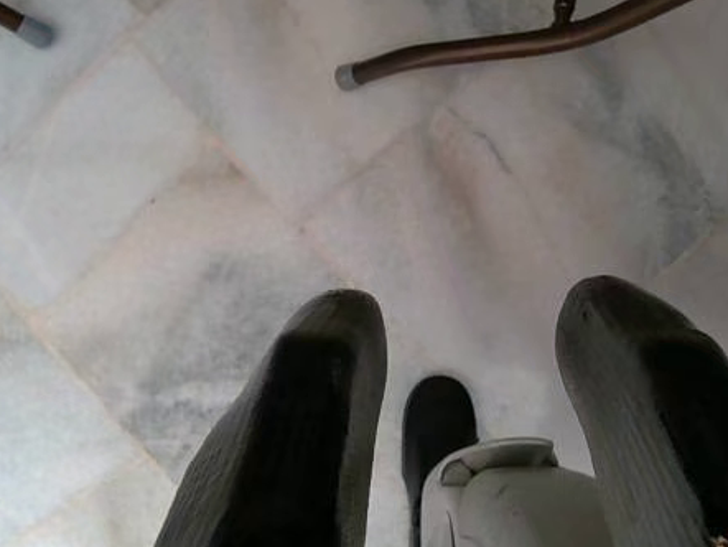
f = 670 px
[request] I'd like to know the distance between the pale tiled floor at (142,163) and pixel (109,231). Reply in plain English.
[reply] The direct distance between the pale tiled floor at (142,163) and pixel (109,231) works out to 3.1 inches.
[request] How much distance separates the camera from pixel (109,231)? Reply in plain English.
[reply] The range from the camera to pixel (109,231) is 27.9 inches.
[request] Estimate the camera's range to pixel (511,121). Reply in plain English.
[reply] In camera coordinates, pixel (511,121) has a depth of 28.0 inches.
